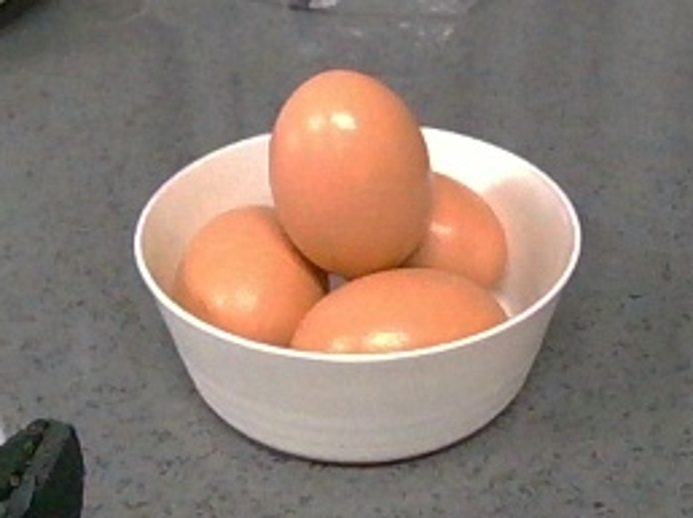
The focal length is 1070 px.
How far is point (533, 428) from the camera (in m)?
0.288
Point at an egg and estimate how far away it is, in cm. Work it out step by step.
Position in the image: (350, 170)
Endpoints: (324, 74), (373, 270)
Apparent size = √((373 − 324)² + (270 − 74)²) = 202 px
Actual size ≈ 5.1 cm
Distance = focal length × actual size ÷ apparent size = 1070 × 5.1 ÷ 202 = 27.0 cm
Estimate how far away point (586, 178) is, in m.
0.411
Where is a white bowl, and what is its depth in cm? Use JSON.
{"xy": [388, 406], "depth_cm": 25.2}
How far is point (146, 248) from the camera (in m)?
0.280
